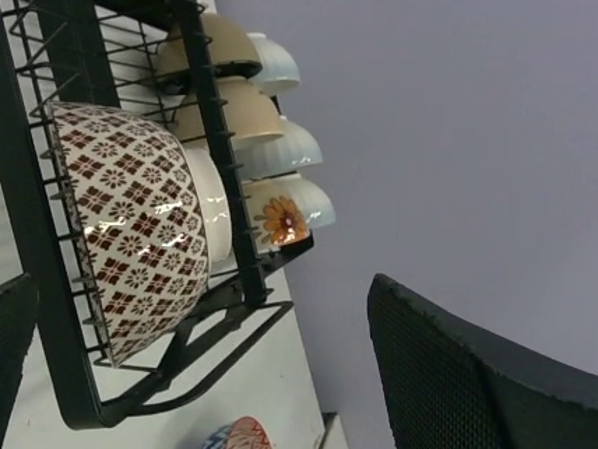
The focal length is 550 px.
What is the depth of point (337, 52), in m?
0.816
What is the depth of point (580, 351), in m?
0.768
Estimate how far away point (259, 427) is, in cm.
51.6
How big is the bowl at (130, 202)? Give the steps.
True size ≈ 9.4 cm
Edge pixels: (98, 106), (168, 330)
Size in the image = √((168 - 98)² + (330 - 106)²) = 235 px
